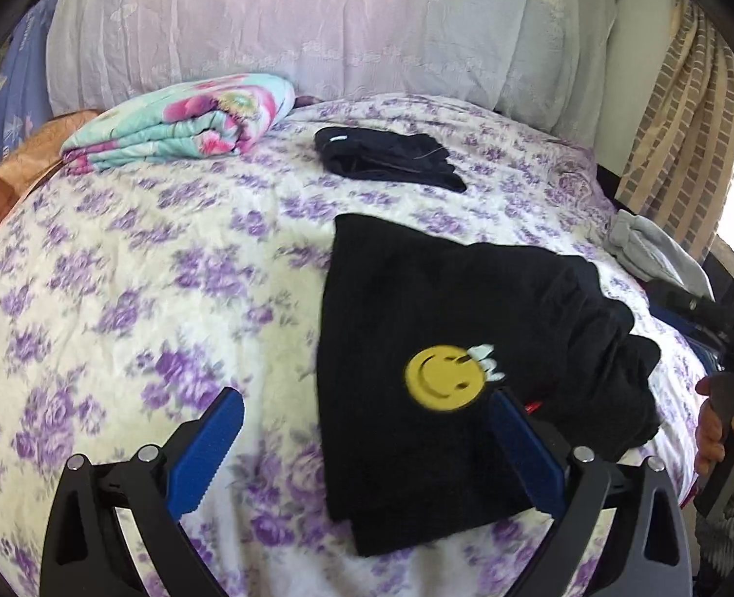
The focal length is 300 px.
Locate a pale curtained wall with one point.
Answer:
(297, 40)

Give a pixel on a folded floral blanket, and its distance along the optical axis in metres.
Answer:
(184,123), 0.356 metres

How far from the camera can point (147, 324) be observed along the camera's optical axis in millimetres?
146

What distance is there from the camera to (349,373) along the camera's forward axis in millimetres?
151

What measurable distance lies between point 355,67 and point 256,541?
0.92 m

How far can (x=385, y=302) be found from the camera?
0.18m

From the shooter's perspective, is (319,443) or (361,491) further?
(319,443)

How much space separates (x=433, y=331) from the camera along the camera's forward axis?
16.9cm

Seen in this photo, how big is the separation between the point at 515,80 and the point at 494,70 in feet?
0.25

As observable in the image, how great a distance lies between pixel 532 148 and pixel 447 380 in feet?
2.74

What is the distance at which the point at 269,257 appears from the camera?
24.1 centimetres

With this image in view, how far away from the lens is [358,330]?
0.17m

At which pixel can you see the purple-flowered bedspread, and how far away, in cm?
(150,289), 16.8 cm

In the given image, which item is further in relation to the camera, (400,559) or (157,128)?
(157,128)

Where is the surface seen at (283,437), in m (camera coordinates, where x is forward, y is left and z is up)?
(0.136, 0.042, -0.070)

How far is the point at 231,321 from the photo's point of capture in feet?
0.58

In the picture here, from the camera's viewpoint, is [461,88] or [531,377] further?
[461,88]

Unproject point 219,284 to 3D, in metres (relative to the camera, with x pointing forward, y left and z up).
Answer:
(0.194, 0.104, 0.010)

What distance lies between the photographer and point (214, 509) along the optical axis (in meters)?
0.09

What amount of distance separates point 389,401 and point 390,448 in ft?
0.08
